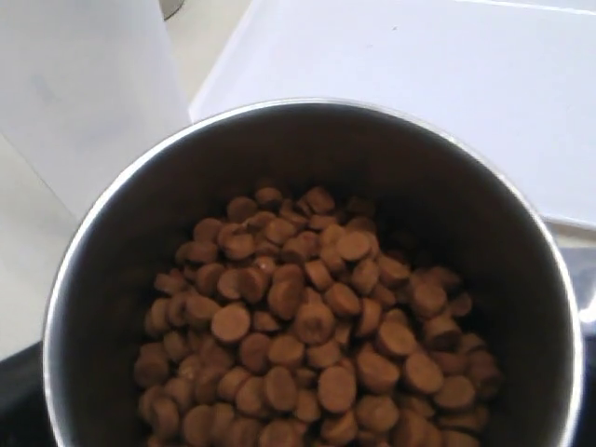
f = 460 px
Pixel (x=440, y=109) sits 0.276 m from the camera.
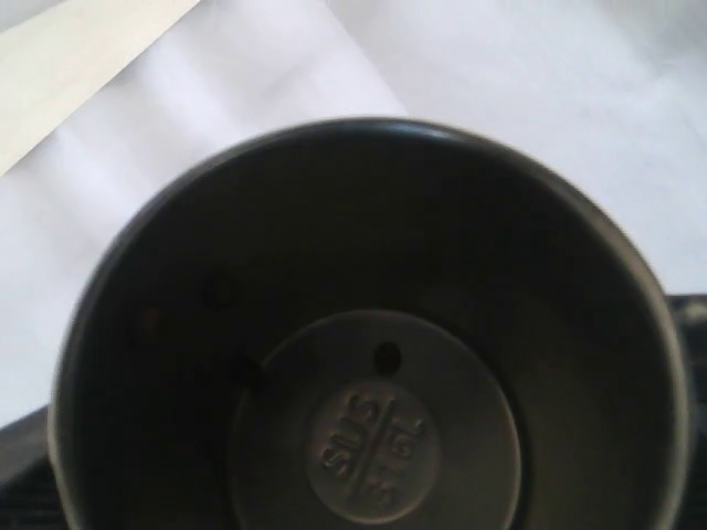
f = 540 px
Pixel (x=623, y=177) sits 0.527 m from the camera.
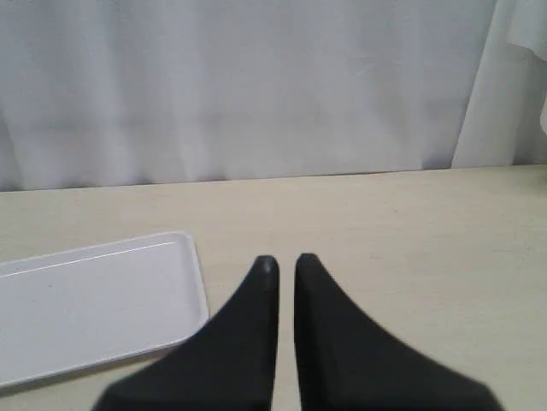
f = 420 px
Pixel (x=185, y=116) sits 0.670 m from the camera.
